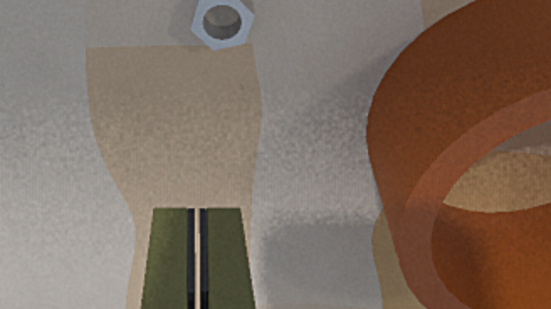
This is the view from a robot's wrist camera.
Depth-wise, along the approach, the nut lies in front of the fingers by 4 inches.
